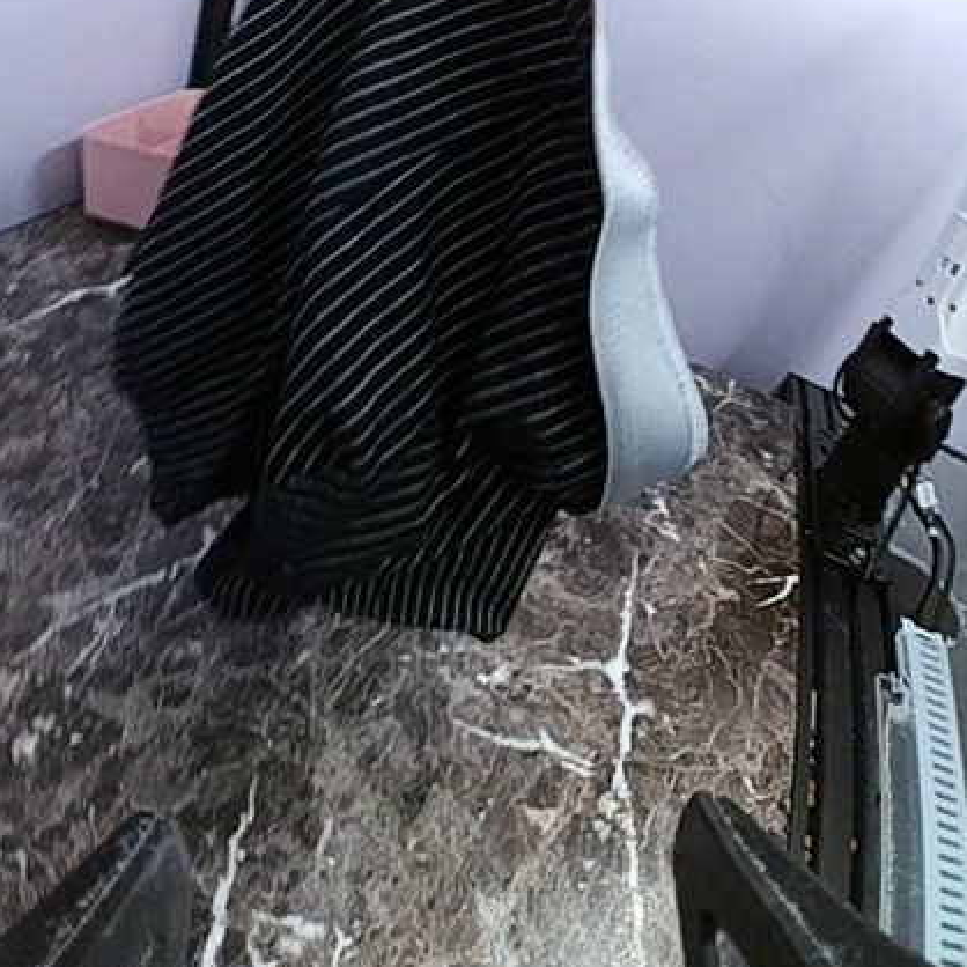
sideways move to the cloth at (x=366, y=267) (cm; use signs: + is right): -1.7
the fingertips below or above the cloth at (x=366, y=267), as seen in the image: below
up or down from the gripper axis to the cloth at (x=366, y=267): up
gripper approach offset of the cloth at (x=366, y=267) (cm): 15.6
